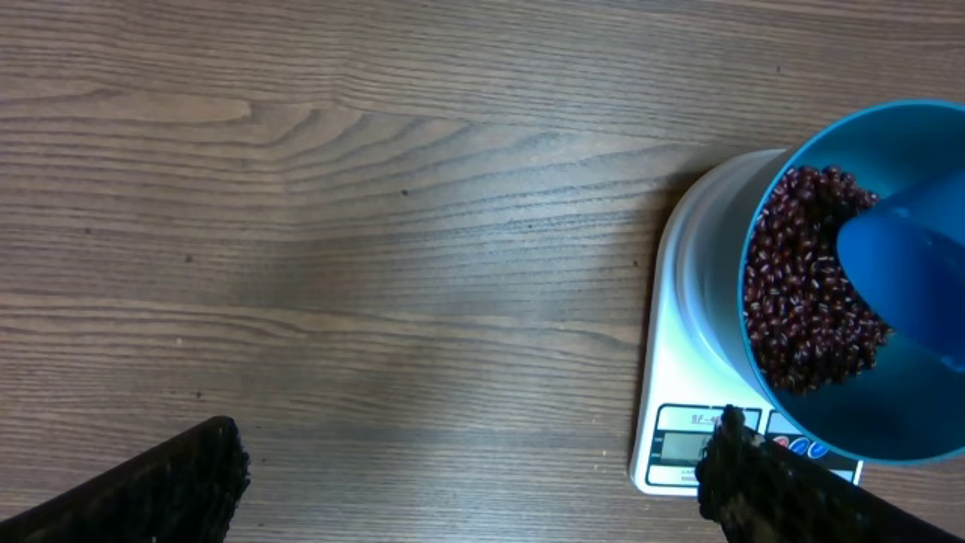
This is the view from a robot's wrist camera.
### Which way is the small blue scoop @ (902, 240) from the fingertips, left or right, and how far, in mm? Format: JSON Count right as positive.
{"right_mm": 185}

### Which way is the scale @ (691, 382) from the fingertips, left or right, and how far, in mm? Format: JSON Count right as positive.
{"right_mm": 129}

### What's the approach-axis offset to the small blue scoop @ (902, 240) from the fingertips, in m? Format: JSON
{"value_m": 0.128}

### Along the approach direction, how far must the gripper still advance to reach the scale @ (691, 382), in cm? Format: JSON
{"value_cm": 17.2}

